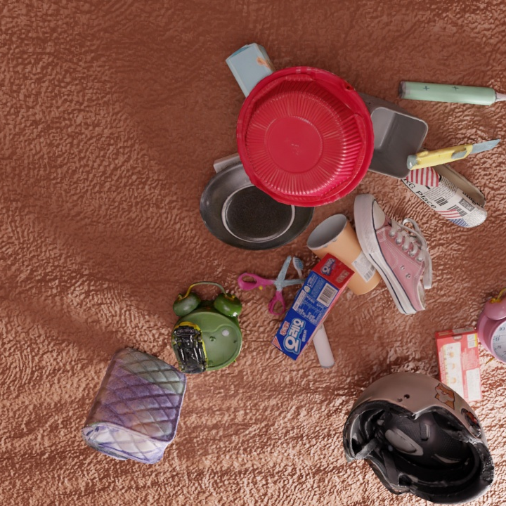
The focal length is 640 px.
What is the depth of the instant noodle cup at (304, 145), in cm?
85.7
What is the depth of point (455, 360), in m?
1.18
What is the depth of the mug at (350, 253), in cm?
105.1
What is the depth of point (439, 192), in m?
0.98
